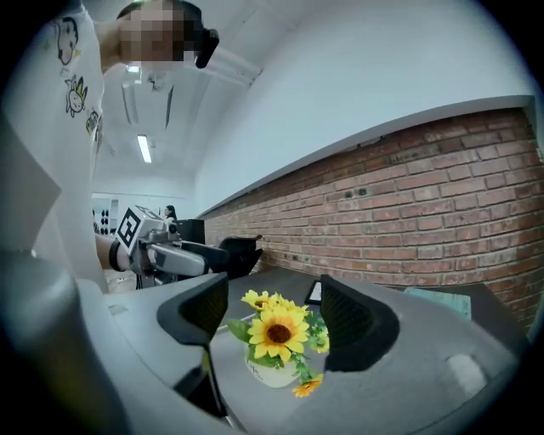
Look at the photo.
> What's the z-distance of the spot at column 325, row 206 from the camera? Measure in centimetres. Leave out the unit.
68.6
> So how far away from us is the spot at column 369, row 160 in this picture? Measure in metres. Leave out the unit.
0.499
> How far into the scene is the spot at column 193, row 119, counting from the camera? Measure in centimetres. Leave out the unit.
194.3
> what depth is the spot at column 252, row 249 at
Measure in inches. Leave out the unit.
34.6
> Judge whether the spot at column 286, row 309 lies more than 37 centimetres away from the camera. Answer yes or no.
no
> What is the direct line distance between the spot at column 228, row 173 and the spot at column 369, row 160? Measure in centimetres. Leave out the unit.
138.0
